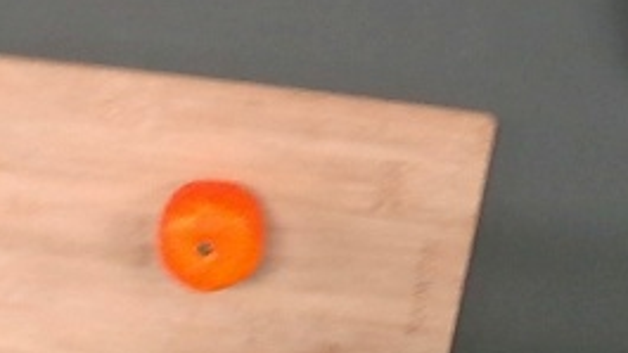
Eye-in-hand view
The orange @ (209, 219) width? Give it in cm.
6.3 cm

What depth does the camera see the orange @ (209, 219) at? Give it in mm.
552 mm

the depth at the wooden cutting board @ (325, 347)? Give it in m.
0.632 m

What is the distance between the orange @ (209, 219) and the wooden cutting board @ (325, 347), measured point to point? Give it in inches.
5.6 in

